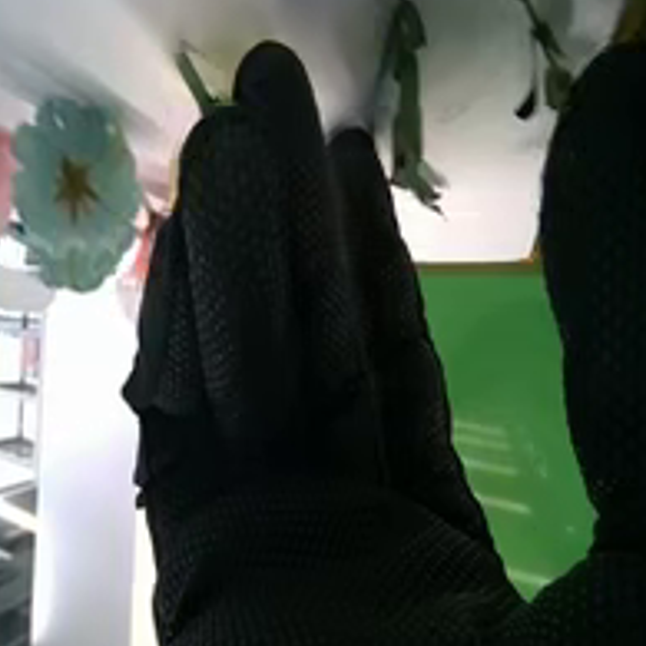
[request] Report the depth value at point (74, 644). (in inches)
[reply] roughly 108.7 inches
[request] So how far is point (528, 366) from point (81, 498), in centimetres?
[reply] roughly 301.9 centimetres
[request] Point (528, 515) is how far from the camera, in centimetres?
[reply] roughly 104.1 centimetres
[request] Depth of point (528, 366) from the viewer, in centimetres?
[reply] roughly 105.7 centimetres
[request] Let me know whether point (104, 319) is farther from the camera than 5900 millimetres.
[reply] no
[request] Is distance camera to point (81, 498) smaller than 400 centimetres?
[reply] yes
